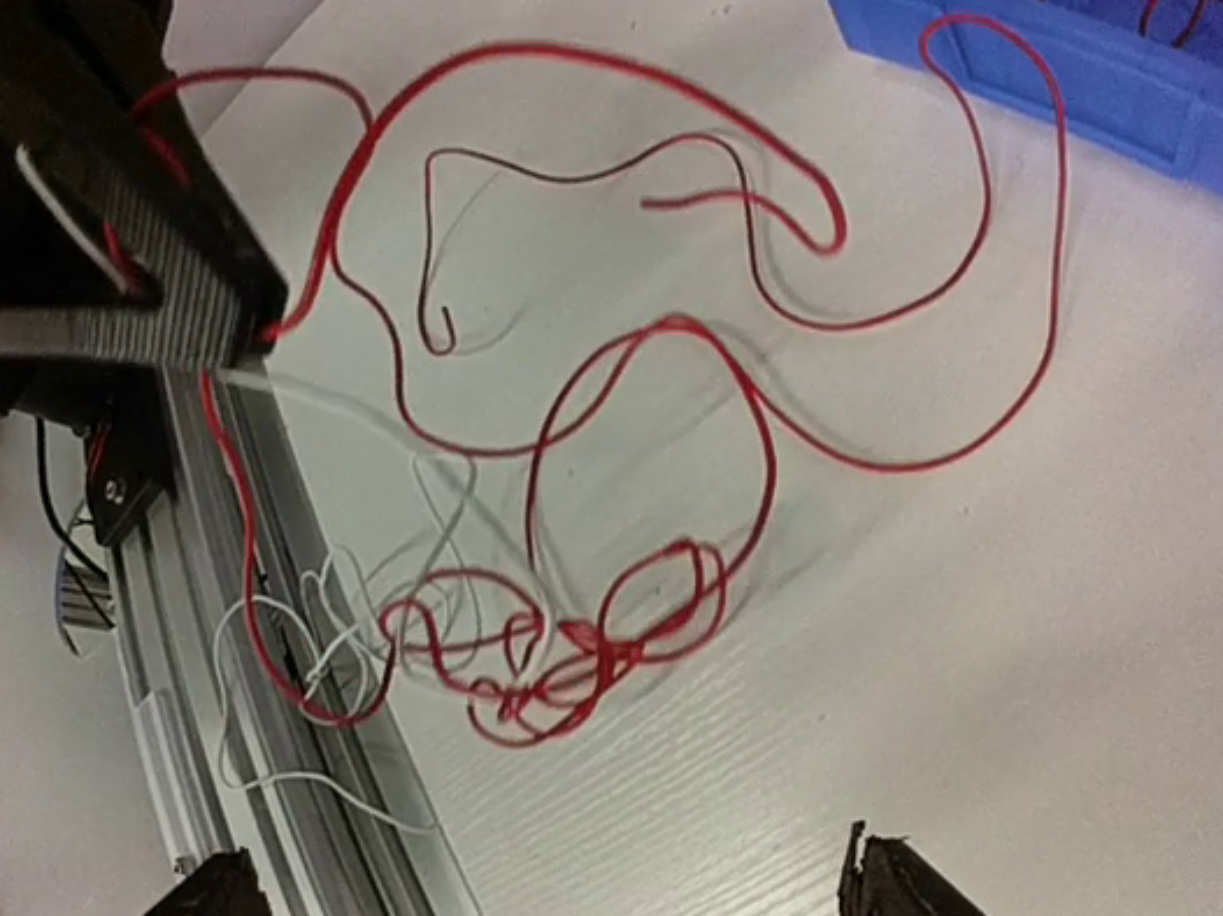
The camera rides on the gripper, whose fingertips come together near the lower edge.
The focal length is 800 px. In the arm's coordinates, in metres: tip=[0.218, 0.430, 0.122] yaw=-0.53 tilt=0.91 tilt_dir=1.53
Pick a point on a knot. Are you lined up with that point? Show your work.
Knot: at (605, 656)
Spot straight below the gripper: (798, 807)
Error right in the picture ≈ -0.057 m
Error up in the picture ≈ 0.046 m
Picture right, in the arm's axes = (cos(yaw), sin(yaw)) = (cos(-0.53), sin(-0.53)) = (0.863, -0.506)
Picture up, in the arm's axes = (-sin(yaw), cos(yaw)) = (0.506, 0.863)
Move = error right · picture right + error up · picture up = -0.057 · (0.863, -0.506) + 0.046 · (0.506, 0.863) = (-0.026, 0.069) m
Goal = tip + move = (0.218, 0.430) + (-0.026, 0.069) = (0.192, 0.499) m
Distance to move = √((-0.026)² + 0.069²) = 0.074 m
Lined up (within 0.02 m)? 0.074 ≥ 0.02, so no
